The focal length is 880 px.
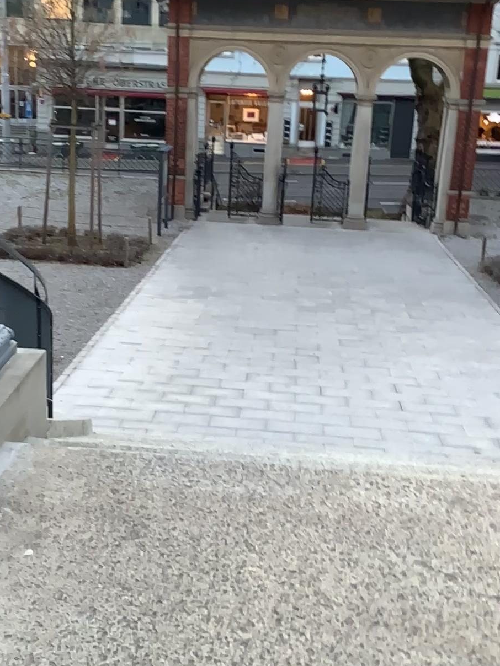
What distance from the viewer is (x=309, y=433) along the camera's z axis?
4.38 meters

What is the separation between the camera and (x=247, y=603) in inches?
104

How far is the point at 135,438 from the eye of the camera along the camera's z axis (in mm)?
4245

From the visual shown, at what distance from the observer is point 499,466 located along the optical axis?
3856 millimetres

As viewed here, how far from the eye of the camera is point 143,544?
2906 millimetres

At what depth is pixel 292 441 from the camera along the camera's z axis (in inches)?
169

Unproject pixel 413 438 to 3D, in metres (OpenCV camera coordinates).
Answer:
(0.77, 0.49, 4.23)

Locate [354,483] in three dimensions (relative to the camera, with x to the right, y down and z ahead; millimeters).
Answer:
(398, 570, 3394)

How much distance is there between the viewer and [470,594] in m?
2.73

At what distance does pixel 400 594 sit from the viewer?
2.72 metres

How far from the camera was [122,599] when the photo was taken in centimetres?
262

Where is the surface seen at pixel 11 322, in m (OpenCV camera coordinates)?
(-1.27, -0.06, 4.62)
